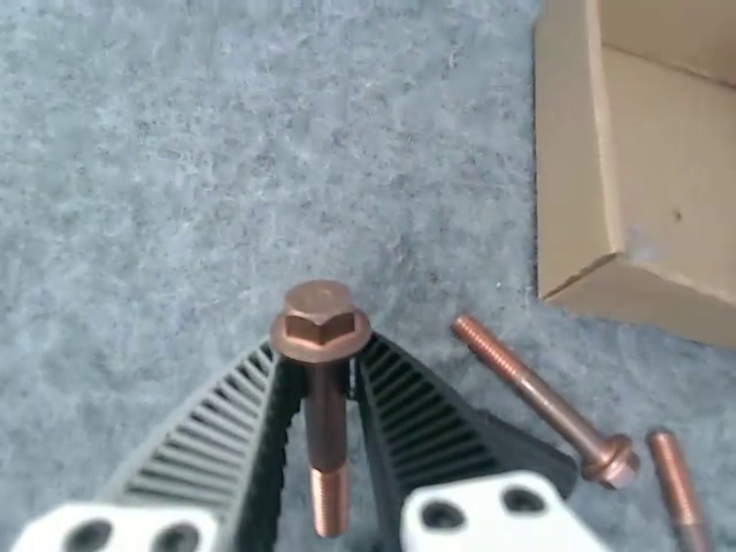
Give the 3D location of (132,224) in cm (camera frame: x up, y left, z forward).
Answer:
(1.5, 7.0, 16.3)

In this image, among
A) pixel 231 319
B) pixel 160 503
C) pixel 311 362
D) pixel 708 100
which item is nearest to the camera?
pixel 160 503

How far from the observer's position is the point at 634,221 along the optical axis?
21.2 cm

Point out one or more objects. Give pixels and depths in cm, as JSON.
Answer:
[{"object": "grey bench", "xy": [174, 173], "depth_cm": 17.2}, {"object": "copper bolt", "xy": [328, 403], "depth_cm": 11.7}]

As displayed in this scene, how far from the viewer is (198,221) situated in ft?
0.55

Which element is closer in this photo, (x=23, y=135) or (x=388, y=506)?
(x=388, y=506)

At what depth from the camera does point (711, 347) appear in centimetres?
18.3

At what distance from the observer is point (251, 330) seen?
0.520ft

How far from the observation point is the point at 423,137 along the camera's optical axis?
7.82 inches

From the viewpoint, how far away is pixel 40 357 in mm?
145

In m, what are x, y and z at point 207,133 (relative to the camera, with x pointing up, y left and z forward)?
(0.048, 0.052, 0.179)

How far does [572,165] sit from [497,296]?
50mm

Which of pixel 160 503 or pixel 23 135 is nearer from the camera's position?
pixel 160 503

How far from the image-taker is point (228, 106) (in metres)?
0.18

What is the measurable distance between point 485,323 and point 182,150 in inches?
4.64

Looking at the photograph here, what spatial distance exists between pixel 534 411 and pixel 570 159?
0.09 m

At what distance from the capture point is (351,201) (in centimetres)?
18.3

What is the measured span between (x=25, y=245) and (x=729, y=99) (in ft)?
0.99
